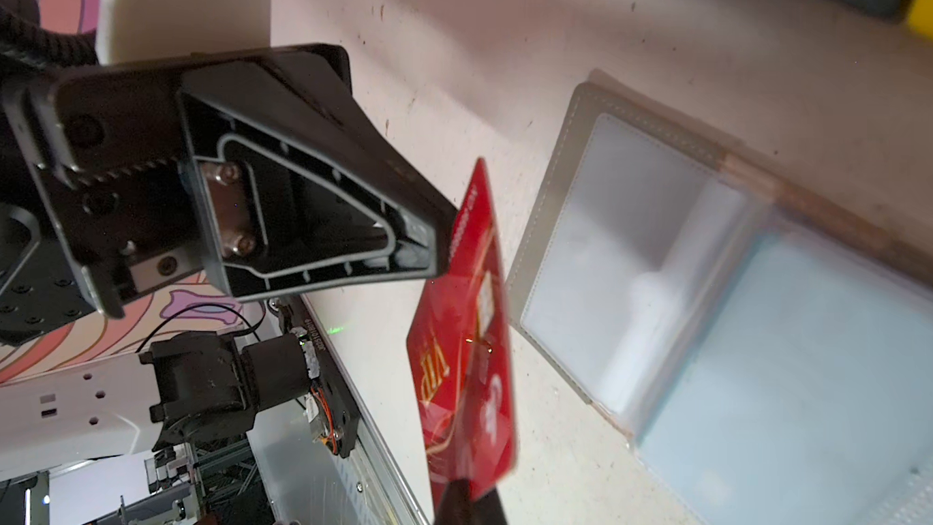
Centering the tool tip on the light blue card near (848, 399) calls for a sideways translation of 9.4 cm to the right.
